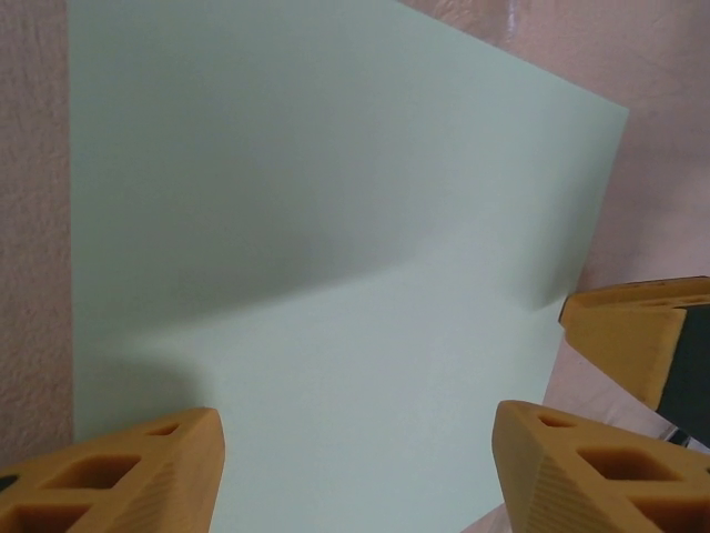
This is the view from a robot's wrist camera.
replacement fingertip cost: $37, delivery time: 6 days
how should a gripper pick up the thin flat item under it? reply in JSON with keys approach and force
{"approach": "slide a fingertip under an edge or corner, then pinch it", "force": "light, to avoid creasing or tearing"}
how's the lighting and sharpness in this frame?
The light is dim and uneven with soft shadows, and the image is a bit soft and grainy.
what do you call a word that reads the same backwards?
a palindrome
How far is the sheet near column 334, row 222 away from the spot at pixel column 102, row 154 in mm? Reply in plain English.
About 51mm, straight-line.
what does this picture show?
A pale green sheet lies on a pinkish-brown surface, with two orange gripper fingers at the bottom and an orange and black object at the right.
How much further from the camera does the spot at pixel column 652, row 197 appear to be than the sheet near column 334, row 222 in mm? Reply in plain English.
The spot at pixel column 652, row 197 is farther by 120mm.
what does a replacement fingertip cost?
A replacement fingertip costs $37.
